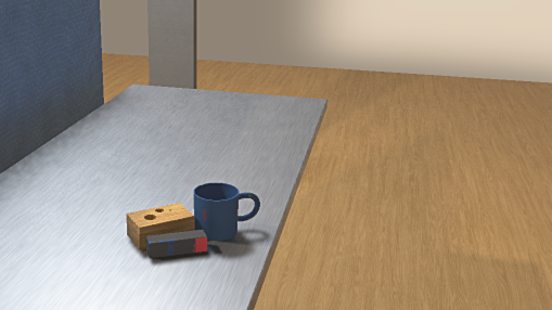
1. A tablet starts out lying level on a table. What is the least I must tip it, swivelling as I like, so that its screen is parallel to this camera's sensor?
about 69 deg
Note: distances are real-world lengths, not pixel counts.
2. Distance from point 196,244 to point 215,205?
about 3 inches
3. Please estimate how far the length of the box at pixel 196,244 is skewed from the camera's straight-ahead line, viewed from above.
about 69 deg
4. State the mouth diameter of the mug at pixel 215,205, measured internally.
about 3 inches
